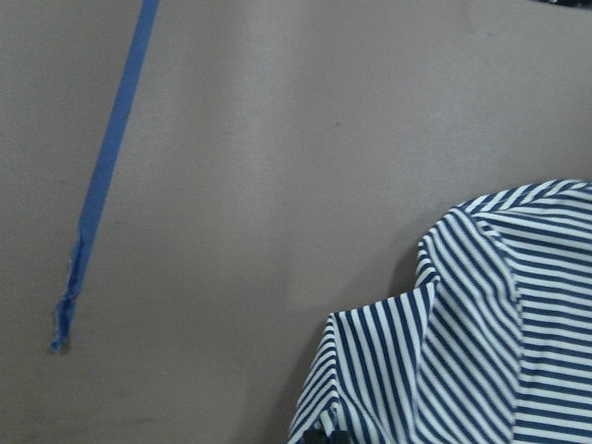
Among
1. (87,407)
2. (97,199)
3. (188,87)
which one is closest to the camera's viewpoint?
(87,407)

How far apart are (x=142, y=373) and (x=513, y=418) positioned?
180 mm

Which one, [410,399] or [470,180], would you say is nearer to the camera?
[410,399]

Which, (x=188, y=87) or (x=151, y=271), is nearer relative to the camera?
(x=151, y=271)

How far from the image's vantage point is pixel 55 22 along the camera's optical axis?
25.4 cm

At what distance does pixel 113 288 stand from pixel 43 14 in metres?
0.173

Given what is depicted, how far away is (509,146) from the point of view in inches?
10.55

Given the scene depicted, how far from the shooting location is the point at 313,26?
276 millimetres

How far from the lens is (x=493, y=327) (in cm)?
21.8

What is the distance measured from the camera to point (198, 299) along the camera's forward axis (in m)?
0.216

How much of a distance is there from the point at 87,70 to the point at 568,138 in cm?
29.8

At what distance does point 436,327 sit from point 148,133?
0.186m

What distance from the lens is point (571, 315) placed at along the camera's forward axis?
0.229m

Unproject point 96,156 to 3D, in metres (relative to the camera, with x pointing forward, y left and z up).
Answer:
(0.232, 0.108, 0.037)

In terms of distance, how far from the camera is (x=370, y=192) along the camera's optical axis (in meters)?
0.246

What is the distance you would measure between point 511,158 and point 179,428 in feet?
0.786

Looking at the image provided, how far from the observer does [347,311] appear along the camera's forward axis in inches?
8.34

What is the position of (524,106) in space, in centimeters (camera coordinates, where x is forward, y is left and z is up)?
(27.9, -14.8, 7.6)

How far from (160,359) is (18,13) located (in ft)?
0.720

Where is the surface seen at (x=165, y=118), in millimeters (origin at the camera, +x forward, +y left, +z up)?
(244, 74, 60)

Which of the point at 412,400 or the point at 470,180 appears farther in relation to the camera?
the point at 470,180

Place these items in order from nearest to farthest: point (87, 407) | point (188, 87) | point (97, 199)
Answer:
point (87, 407)
point (97, 199)
point (188, 87)

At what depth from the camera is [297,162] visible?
0.246 meters
